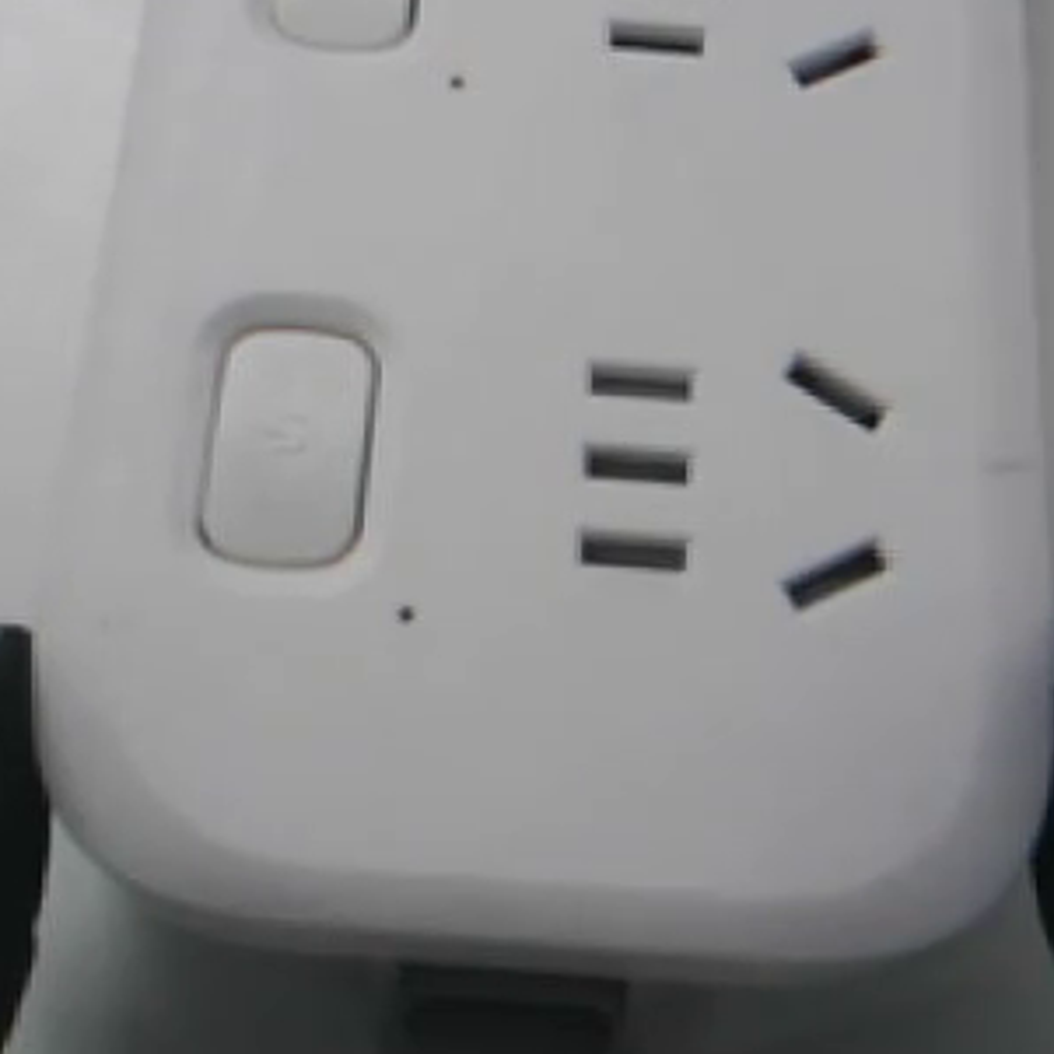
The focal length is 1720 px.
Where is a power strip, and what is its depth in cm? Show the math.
Location: (548, 590)
Endpoints: (103, 283), (1027, 283)
Apparent size = 1027 - 103 = 924 px
True size ≈ 6.1 cm
Distance from the camera = focal length * true size / apparent size = 1720 * 6.1 / 924 = 11.4 cm
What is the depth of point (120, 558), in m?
0.105
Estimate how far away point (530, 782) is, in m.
0.101
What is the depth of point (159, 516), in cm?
10.6
